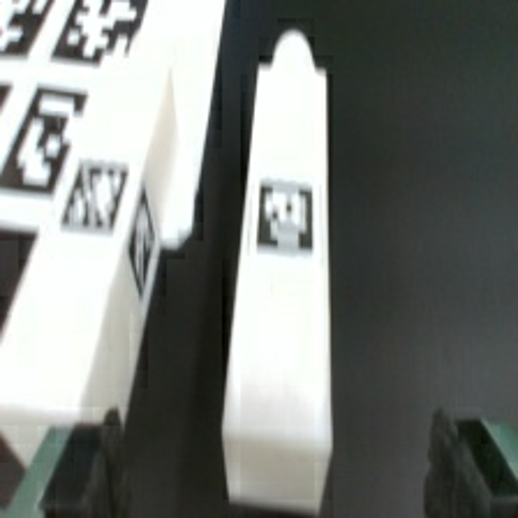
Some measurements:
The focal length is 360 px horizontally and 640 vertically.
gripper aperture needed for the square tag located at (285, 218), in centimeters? 1.8 cm.
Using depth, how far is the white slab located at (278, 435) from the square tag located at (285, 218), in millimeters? 46 mm.
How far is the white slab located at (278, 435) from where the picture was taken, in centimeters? 9.9 cm.
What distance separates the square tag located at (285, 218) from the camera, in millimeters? 129 mm.
